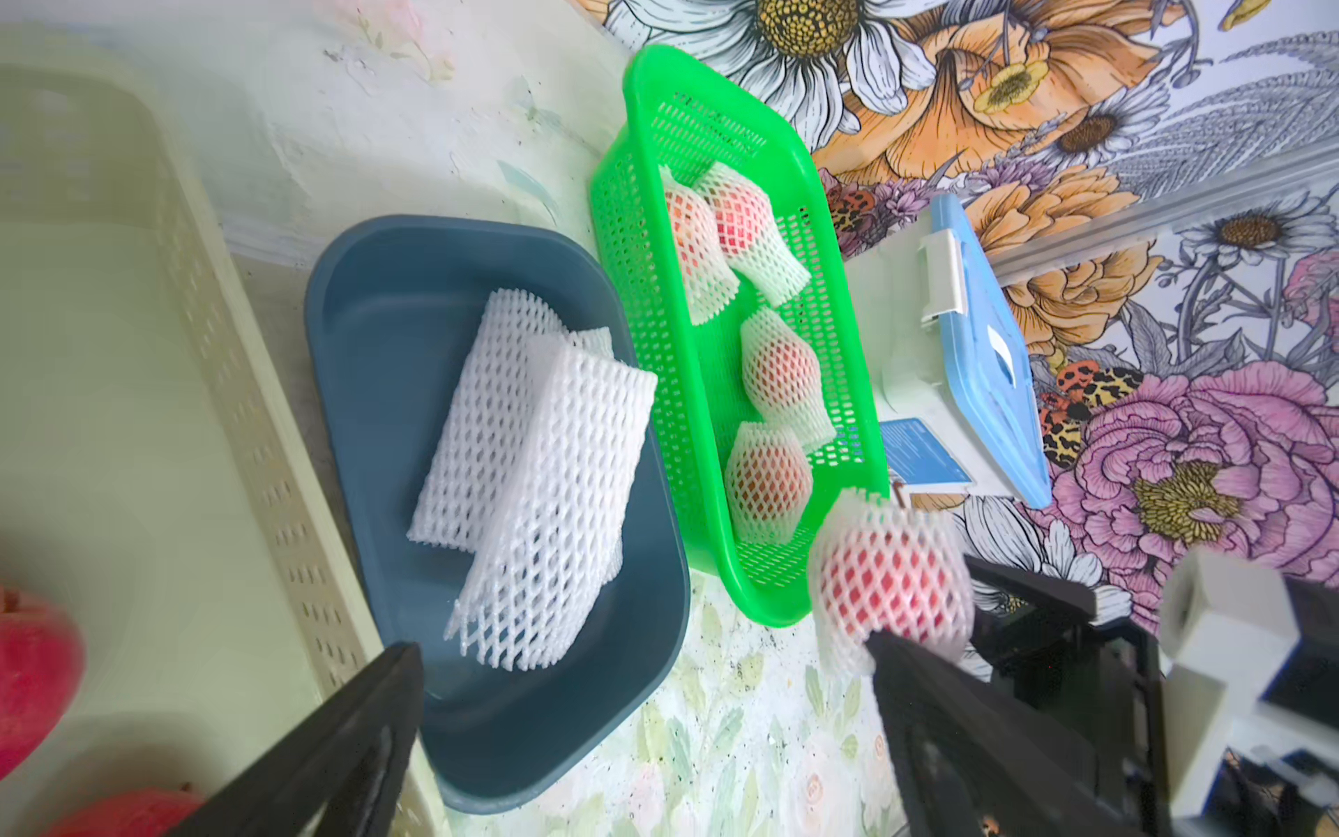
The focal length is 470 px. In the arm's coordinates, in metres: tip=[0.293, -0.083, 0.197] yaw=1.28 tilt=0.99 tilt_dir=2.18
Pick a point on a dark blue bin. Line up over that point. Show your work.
Dark blue bin: pixel (406, 277)
Spot straight below the gripper: (388, 588)
Offset right in the picture: about -0.013 m (measured parallel to the ground, though from here the point appears right of the landing spot)
Offset up in the picture: about 0.147 m
Picture right, in the arm's axes = (cos(yaw), sin(yaw)) = (cos(1.28), sin(1.28)) = (0.287, 0.958)
Picture up, in the arm's axes = (-sin(yaw), cos(yaw)) = (-0.958, 0.287)
Move = offset right * picture right + offset up * picture up = -0.013 * (0.287, 0.958) + 0.147 * (-0.958, 0.287) = (-0.145, 0.030) m
Goal = tip + move = (0.293, -0.083) + (-0.145, 0.030) = (0.148, -0.053) m
Length of the move = sqrt((-0.145)^2 + 0.030^2) = 0.148 m
Lined up already (within 0.02 m)? 0.148 >= 0.02, so no
